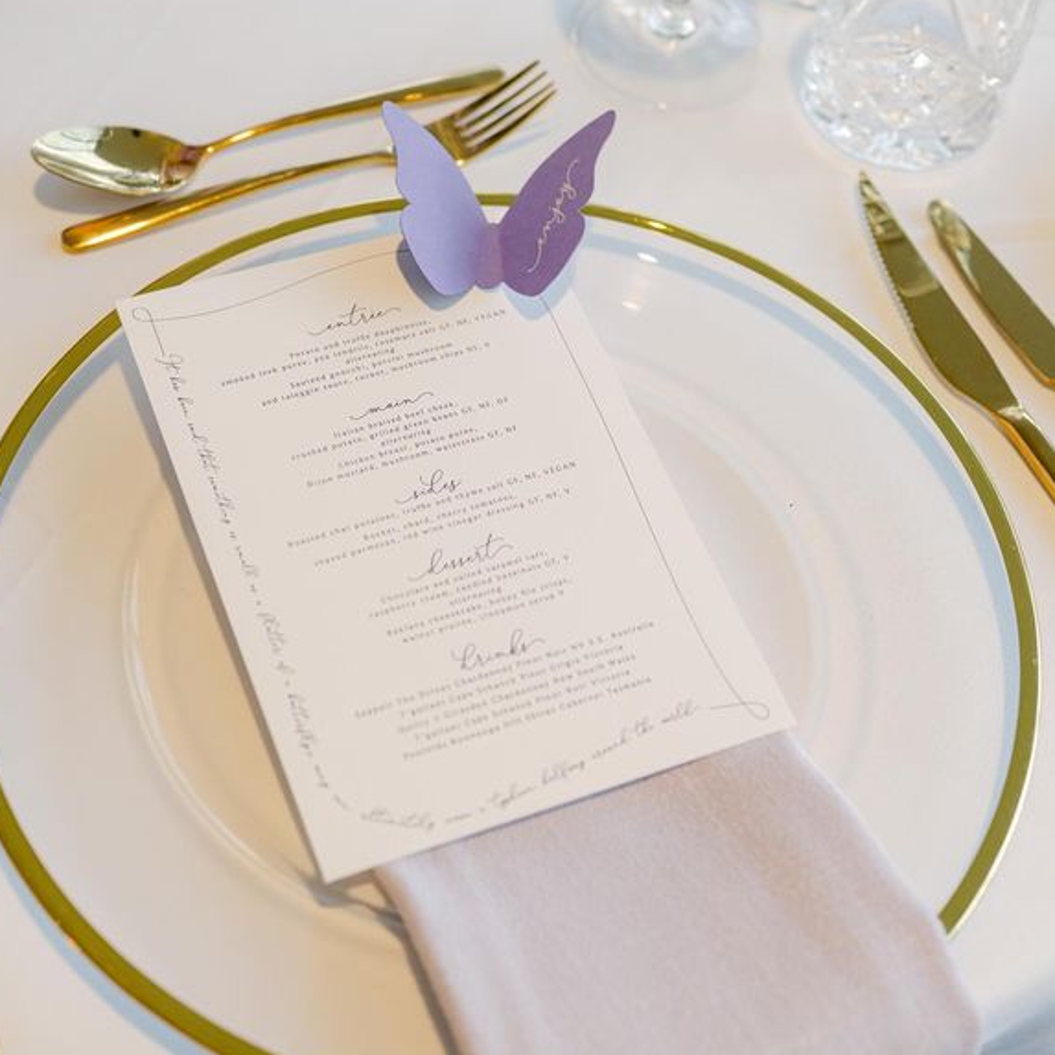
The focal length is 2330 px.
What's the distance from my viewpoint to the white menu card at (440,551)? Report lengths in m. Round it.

0.71 m

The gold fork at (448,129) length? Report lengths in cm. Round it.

18 cm

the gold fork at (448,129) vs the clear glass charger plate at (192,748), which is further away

the gold fork

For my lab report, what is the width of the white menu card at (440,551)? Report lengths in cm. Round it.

15 cm

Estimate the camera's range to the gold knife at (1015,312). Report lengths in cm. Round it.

79 cm

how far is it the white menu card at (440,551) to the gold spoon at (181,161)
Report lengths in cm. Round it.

19 cm

